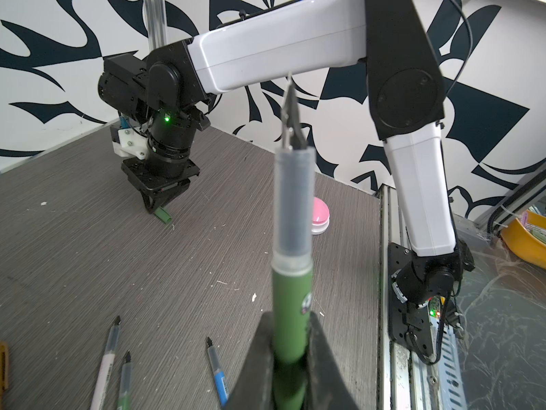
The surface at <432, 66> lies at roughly 185 millimetres from the camera.
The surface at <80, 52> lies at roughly 505 millimetres from the camera.
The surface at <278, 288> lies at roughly 63 millimetres from the camera.
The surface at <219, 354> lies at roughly 318 millimetres from the camera.
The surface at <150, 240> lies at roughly 406 millimetres from the camera.
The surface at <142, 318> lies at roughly 329 millimetres from the camera.
